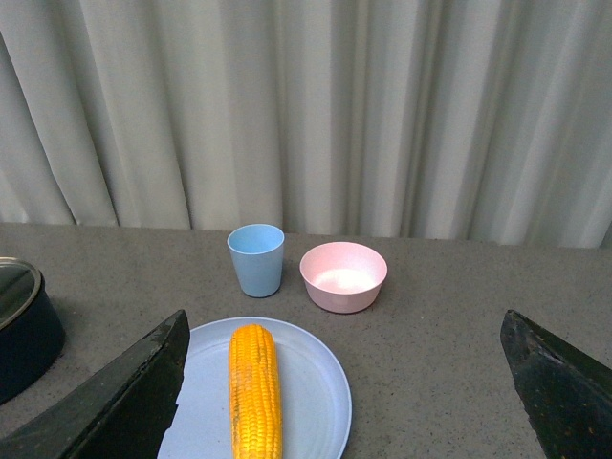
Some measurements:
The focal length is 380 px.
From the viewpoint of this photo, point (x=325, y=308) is 507mm away.
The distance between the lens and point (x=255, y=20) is 526mm.
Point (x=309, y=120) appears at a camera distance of 597mm.
